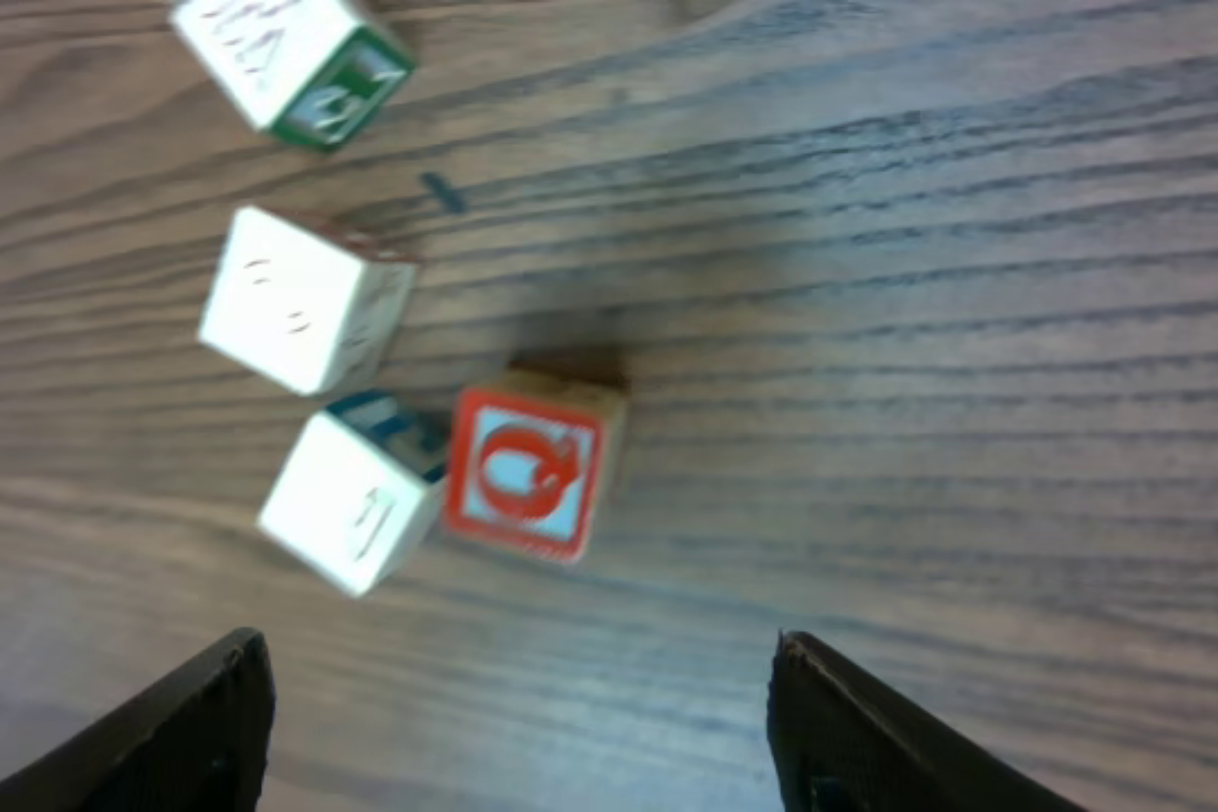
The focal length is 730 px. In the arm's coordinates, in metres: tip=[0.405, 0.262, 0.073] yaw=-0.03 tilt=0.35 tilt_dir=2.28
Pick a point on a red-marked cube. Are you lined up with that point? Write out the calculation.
Red-marked cube: pixel (535, 420)
Going straight down, the gripper lands at: (578, 539)
Error right in the picture ≈ -0.009 m
Error up in the picture ≈ 0.023 m
Picture right, in the arm's axes = (cos(yaw), sin(yaw)) = (cos(-0.03), sin(-0.03)) = (1.000, -0.030)
Picture up, in the arm's axes = (-sin(yaw), cos(yaw)) = (0.030, 1.000)
Move = error right * picture right + error up * picture up = -0.009 * (1.000, -0.030) + 0.023 * (0.030, 1.000) = (-0.008, 0.023) m
New position = tip + move = (0.405, 0.262) + (-0.008, 0.023) = (0.397, 0.285) m
Length of the move = sqrt((-0.008)^2 + 0.023^2) = 0.024 m
Lined up (within 0.02 m)? 0.024 >= 0.02, so no
